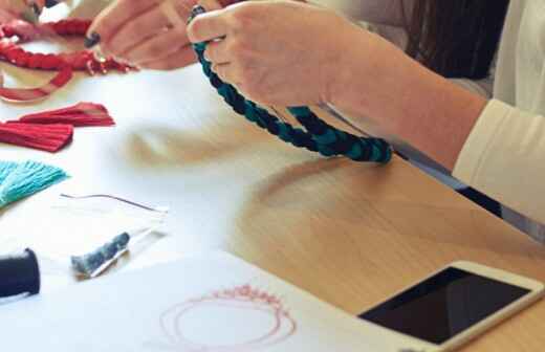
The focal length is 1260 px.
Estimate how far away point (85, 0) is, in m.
1.420
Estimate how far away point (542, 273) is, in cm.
85.5
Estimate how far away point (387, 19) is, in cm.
129.1
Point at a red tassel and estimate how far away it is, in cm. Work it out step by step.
Pixel: (72, 115)
Opposite edges: (16, 122), (109, 115)
Apparent size = √((109 − 16)² + (122 − 115)²) = 93 px
True size ≈ 8.1 cm
Depth = focal length × true size ÷ apparent size = 1260 × 8.1 ÷ 93 = 109.7 cm
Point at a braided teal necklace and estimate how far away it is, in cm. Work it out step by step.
Pixel: (302, 114)
Opposite edges: (193, 47), (386, 162)
Apparent size = √((386 − 193)² + (162 − 47)²) = 225 px
True size ≈ 17.8 cm
Depth = focal length × true size ÷ apparent size = 1260 × 17.8 ÷ 225 = 99.7 cm
